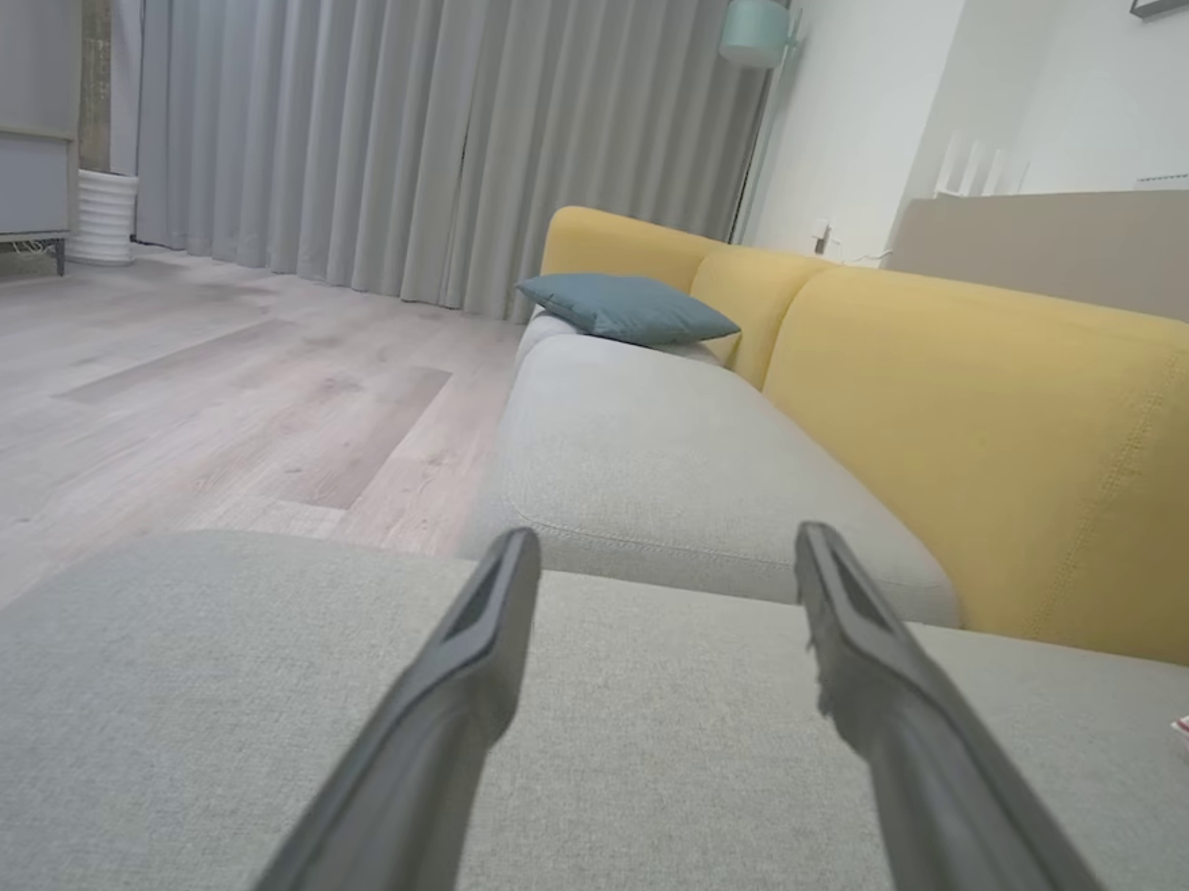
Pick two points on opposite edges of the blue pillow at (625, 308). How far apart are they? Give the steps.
Physical span ~ 63.1 cm
Endpoints: (521, 292), (739, 327)
Apparent span = sqrt((739 - 521)**2 + (327 - 292)**2) = 221 px
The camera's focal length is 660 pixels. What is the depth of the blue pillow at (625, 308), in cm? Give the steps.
Depth = focal length * physical span / apparent span = 660 * 63.1 / 221 = 188.4 cm
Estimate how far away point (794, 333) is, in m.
1.59
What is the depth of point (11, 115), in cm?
231.2
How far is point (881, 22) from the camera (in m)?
2.17
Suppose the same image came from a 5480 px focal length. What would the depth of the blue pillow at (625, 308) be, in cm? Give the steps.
Depth = focal length * physical span / apparent span = 5480 * 63.1 / 221 = 1564.7 cm
